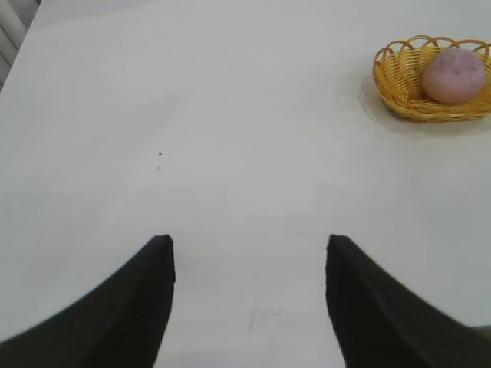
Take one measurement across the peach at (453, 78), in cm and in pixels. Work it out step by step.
Actual size ≈ 5.9 cm
Opposite edges: (453, 47), (453, 103)
Size in pixels = 103 - 47 = 56 px
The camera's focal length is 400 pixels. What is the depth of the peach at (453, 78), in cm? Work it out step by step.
Depth = focal length · actual size / size in pixels = 400 · 5.9 / 56 = 42.1 cm
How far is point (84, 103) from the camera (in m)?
0.45
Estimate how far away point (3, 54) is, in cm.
58.3
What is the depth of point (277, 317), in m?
0.30
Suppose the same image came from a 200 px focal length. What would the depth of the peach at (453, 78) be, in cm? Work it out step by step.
Depth = focal length · actual size / size in pixels = 200 · 5.9 / 56 = 21.1 cm
